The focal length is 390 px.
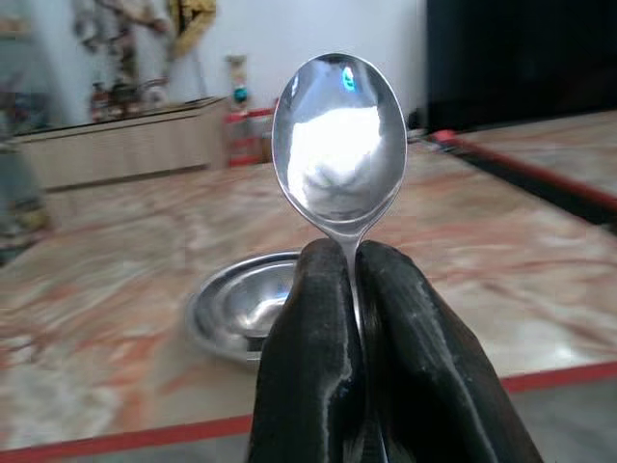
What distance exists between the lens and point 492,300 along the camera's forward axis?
38.2 cm

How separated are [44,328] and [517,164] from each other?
35.04 inches

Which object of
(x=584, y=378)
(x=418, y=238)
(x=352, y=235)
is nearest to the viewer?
(x=352, y=235)

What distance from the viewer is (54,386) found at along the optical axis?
348 millimetres

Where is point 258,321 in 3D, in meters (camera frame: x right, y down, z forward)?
(-0.047, 0.093, 0.379)

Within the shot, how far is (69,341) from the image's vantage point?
410 mm

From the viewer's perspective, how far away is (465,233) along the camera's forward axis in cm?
52.4

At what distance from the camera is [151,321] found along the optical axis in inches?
16.72

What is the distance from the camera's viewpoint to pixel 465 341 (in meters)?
0.063

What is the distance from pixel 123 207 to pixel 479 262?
0.759m

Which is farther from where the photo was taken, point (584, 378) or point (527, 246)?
point (527, 246)

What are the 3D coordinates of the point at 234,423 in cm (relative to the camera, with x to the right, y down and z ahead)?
(-5.5, 15.1, 29.4)

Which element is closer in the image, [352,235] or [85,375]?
[352,235]

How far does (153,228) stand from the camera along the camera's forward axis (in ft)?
2.397

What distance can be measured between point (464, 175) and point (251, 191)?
1.487 ft

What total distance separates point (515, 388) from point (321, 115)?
0.285 m

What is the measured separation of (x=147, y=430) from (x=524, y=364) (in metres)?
0.296

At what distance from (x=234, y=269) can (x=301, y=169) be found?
31.4 centimetres

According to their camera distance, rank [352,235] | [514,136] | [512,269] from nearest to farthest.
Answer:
[352,235]
[512,269]
[514,136]

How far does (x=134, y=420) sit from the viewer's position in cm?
30.1

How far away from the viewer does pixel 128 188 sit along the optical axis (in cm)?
102.0

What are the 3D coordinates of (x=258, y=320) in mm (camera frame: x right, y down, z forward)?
(-47, 93, 379)

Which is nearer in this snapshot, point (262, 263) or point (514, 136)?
point (262, 263)
